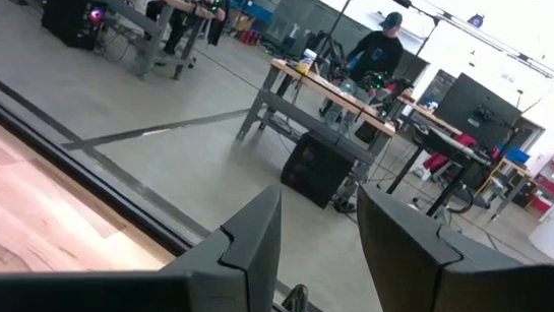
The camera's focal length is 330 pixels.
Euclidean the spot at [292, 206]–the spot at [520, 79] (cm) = 350
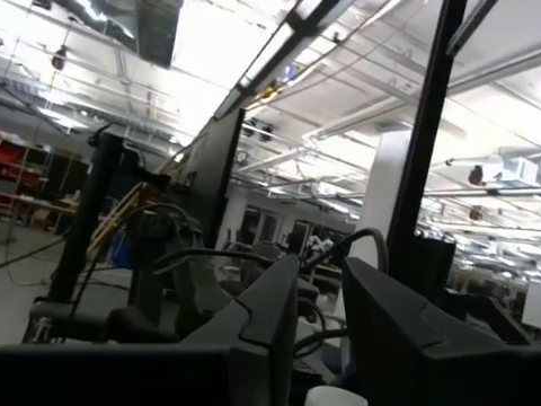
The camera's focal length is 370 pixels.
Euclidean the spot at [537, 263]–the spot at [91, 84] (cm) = 626
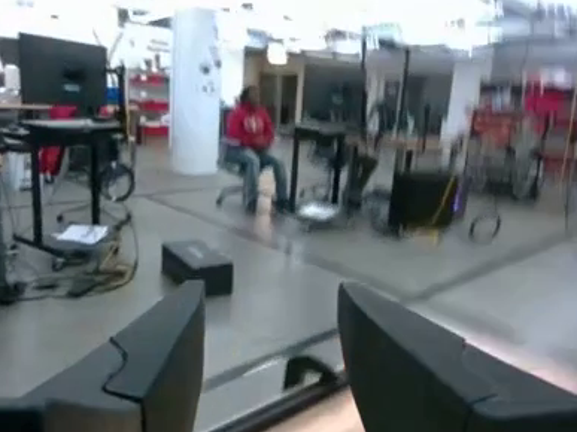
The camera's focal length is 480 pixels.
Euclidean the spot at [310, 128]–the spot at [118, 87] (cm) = 167
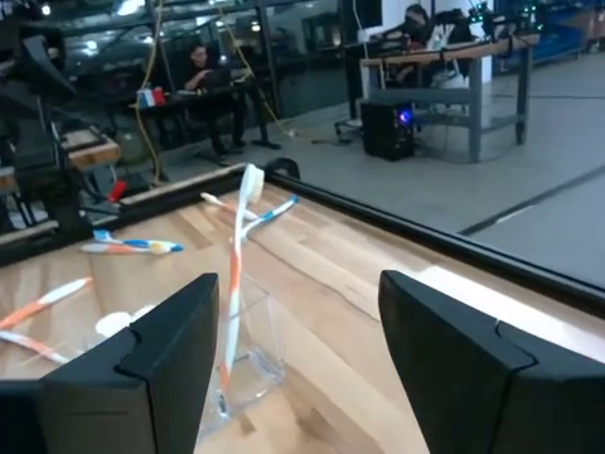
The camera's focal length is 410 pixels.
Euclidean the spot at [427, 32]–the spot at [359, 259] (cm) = 364
